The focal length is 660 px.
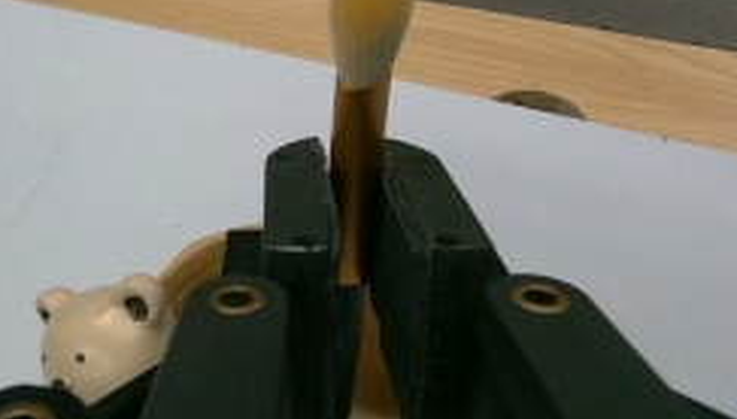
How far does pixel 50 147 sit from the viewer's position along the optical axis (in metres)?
0.292

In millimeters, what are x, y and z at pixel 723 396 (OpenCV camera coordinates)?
(105, 55, 216)

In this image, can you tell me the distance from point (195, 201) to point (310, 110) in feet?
0.231

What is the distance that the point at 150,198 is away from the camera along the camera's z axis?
0.889ft

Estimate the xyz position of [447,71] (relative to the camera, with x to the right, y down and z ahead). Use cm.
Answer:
(4.0, -7.2, 34.6)

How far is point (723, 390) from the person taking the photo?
21.7 cm

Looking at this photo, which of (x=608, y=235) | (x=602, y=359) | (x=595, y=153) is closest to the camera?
(x=602, y=359)

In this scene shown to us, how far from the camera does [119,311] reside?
11.3 centimetres

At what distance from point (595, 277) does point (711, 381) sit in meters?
0.045

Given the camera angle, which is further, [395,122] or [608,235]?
[395,122]

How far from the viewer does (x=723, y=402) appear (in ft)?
0.706

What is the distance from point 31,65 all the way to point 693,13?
53.28 inches

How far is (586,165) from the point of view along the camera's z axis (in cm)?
27.6

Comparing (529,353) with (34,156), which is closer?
(529,353)

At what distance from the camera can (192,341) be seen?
63 millimetres

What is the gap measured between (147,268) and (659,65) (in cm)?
26.8

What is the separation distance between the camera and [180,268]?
0.512 feet

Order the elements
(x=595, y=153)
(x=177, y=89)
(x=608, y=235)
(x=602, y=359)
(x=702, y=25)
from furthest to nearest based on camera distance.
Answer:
(x=702, y=25)
(x=177, y=89)
(x=595, y=153)
(x=608, y=235)
(x=602, y=359)

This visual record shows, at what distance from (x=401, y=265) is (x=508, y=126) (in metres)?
0.217

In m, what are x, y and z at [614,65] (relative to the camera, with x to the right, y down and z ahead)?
(0.124, -0.074, 0.347)

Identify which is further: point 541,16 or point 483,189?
point 541,16

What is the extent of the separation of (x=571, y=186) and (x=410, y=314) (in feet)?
0.662

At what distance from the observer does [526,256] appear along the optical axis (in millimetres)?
250
